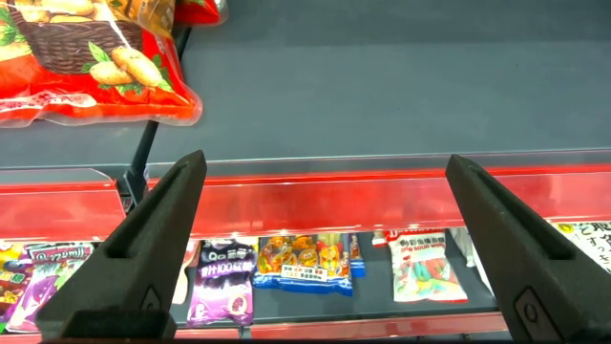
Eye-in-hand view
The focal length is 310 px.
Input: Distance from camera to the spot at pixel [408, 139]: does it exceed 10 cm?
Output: yes
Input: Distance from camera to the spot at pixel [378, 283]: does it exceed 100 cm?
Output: no
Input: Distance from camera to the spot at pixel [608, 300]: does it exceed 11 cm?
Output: no
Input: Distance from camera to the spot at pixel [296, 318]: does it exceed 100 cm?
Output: no
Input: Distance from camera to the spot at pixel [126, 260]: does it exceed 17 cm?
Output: no
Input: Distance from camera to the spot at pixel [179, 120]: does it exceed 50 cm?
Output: no
